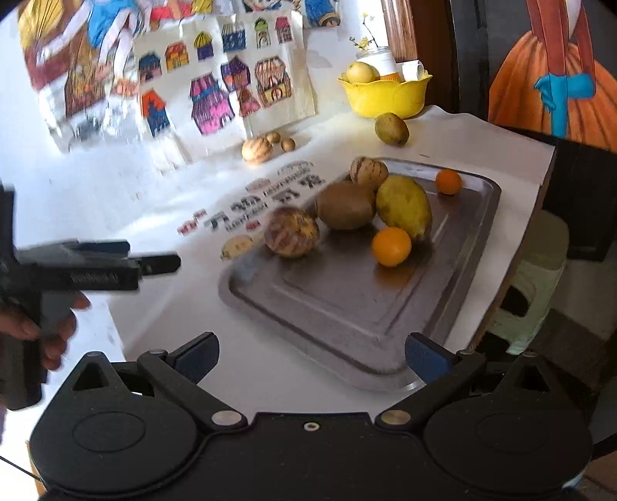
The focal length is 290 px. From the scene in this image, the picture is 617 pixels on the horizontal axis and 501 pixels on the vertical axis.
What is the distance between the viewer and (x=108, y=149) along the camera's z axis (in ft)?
1.140

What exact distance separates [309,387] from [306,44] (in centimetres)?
62.6

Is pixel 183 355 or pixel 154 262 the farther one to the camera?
pixel 154 262

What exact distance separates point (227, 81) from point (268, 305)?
0.411m

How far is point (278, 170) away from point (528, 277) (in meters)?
0.629

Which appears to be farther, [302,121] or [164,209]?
[302,121]

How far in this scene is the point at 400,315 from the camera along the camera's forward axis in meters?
0.210

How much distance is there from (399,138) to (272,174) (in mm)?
213

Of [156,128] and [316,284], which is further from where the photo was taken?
[156,128]

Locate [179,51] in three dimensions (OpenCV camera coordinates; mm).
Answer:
(-213, -345, 333)

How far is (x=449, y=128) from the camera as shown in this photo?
0.472 meters

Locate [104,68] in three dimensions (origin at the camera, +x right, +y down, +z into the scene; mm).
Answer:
(-315, -301, 272)

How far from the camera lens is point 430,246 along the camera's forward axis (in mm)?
255

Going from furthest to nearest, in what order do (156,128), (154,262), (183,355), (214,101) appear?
(214,101) > (156,128) > (154,262) > (183,355)

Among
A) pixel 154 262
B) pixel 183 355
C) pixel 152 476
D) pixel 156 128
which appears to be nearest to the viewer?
pixel 152 476

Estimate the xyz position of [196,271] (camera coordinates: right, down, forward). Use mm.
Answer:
(-125, 7, 297)

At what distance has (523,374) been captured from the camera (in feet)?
0.219

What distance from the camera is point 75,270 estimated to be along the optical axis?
141 mm

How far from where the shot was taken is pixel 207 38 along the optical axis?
1.142 ft

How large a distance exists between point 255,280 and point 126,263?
12.7 centimetres

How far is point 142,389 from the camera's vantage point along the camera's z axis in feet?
0.238

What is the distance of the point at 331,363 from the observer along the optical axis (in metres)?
0.178

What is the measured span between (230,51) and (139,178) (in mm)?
274
